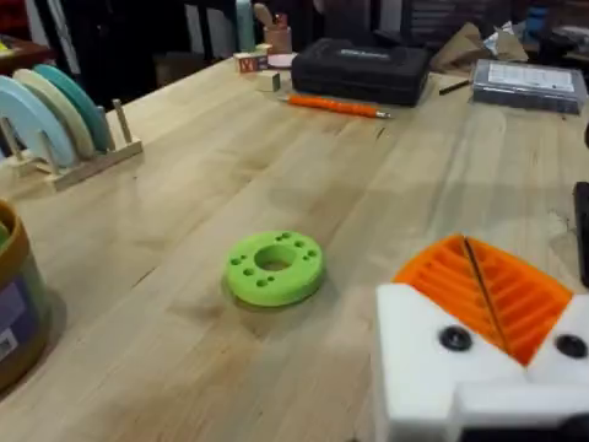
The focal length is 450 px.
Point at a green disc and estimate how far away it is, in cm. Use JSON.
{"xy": [275, 271], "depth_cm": 38.8}
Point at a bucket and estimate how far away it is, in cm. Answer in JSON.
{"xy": [7, 301], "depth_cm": 28.4}
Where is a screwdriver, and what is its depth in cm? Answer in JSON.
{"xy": [300, 100], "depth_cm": 75.6}
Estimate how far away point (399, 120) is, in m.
0.73
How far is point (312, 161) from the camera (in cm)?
59.9
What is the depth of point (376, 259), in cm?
43.7
